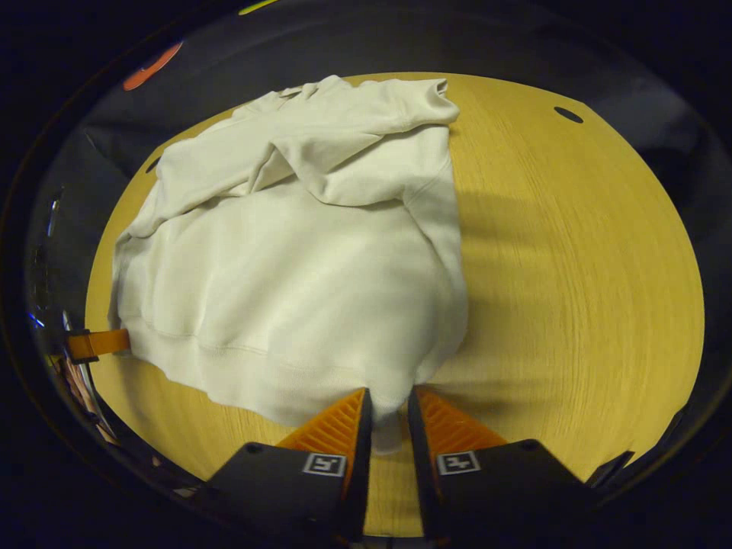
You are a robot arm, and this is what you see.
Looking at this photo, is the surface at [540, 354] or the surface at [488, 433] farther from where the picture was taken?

The surface at [540, 354] is the farther one.

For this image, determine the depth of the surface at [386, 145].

Its depth is about 197 mm.

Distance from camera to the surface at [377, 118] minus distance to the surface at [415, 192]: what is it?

Around 32 mm deeper.

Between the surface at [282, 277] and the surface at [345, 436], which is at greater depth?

My answer is the surface at [282, 277].

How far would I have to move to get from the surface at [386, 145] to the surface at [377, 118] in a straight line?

Straight line: 39 mm.

